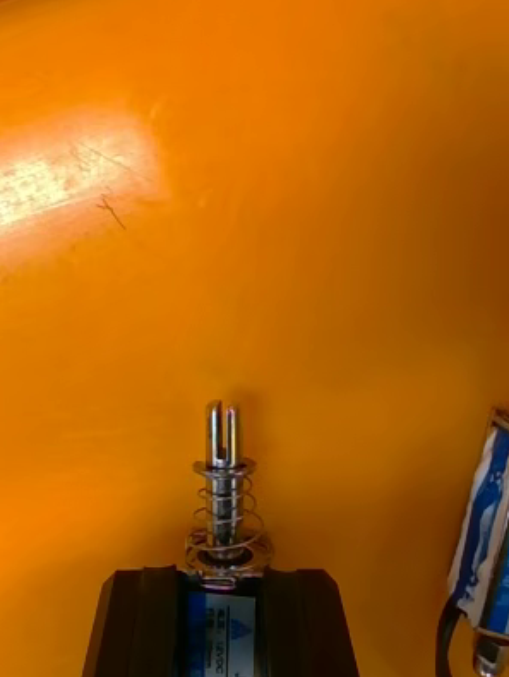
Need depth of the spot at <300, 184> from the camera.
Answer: 11cm
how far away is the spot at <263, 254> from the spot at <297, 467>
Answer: 4cm
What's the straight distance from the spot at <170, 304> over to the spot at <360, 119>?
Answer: 4cm
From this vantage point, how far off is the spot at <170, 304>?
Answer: 11cm
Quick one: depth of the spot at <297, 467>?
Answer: 11cm
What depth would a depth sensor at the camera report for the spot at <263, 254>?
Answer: 11cm
